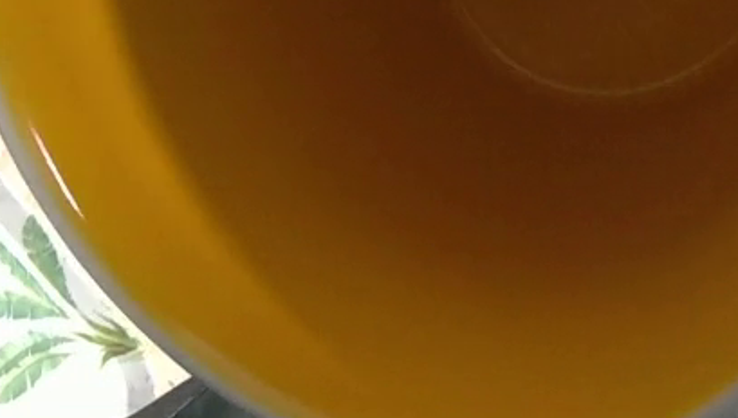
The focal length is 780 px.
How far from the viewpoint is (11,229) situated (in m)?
0.475

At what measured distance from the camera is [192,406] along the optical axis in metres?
0.115

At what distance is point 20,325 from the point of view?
45.5 cm

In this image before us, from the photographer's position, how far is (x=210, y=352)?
8.4cm

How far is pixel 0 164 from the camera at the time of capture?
19.61 inches
